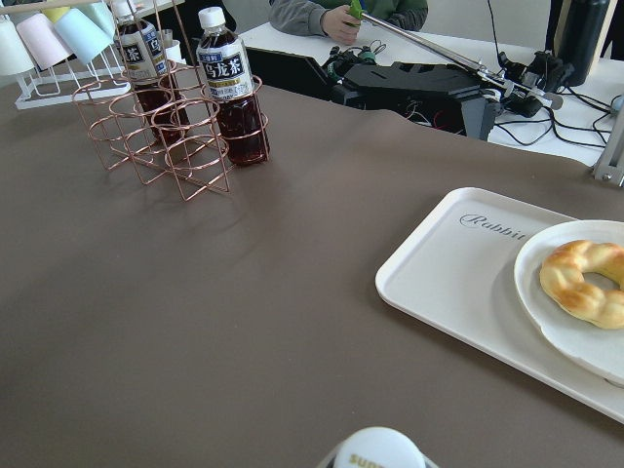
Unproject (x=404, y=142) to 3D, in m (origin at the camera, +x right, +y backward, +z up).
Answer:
(0.140, -0.693, 0.138)

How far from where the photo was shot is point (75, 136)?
0.805 metres

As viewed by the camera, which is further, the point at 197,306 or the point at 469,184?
the point at 469,184

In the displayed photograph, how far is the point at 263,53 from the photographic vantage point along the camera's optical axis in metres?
0.923

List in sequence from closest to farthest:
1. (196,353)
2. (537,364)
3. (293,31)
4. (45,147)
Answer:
(537,364) → (196,353) → (45,147) → (293,31)

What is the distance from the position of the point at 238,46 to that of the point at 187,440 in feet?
1.486

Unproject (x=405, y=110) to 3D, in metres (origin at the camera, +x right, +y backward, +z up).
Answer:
(0.170, -0.835, 0.226)

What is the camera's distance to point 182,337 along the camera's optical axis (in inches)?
17.80

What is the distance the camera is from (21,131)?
33.08 inches

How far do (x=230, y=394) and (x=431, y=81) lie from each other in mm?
633

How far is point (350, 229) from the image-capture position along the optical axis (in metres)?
0.553

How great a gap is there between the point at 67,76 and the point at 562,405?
1085 mm

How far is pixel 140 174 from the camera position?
692mm

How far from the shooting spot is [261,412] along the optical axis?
0.385 m

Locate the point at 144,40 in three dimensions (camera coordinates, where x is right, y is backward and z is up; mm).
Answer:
(-241, -645, 275)

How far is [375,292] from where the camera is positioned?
0.475 meters

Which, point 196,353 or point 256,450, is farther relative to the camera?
point 196,353

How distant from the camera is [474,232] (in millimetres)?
528

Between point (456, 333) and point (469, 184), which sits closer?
point (456, 333)

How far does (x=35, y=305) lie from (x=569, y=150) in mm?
882

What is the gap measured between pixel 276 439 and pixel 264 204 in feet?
1.045

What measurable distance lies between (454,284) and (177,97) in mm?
521

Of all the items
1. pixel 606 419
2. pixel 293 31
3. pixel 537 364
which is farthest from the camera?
pixel 293 31
